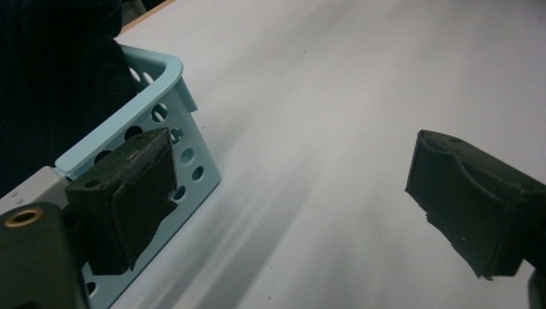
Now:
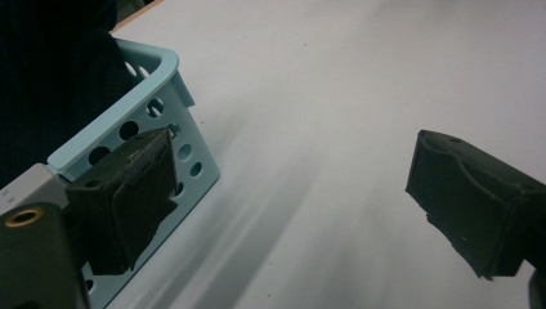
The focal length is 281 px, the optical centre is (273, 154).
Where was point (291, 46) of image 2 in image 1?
[292, 53]
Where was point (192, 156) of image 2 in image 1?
[194, 160]
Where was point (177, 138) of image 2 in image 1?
[179, 142]
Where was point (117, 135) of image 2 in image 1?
[123, 139]
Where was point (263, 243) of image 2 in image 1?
[264, 246]
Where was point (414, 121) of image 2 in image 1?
[412, 126]
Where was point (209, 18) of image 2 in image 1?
[210, 25]
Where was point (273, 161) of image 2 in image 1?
[274, 165]
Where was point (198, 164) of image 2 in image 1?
[200, 168]
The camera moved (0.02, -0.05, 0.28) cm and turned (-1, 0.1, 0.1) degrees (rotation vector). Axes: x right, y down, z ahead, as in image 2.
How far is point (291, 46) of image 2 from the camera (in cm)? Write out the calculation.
In image 1: (292, 53)
Lens distortion: small
Without the rotation = (292, 53) rotated by (1, -0.1, -0.1) degrees = (291, 47)
Disparity in y = 47 - 46 = 1 px, too small to triangulate
Estimated depth ~ 26.7 cm
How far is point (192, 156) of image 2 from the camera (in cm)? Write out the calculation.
In image 1: (194, 160)
Lens distortion: small
Without the rotation = (194, 160) rotated by (1, -0.1, -0.1) degrees = (193, 155)
Disparity in x = 193 - 192 = 1 px, too small to triangulate
Estimated depth ~ 15.3 cm
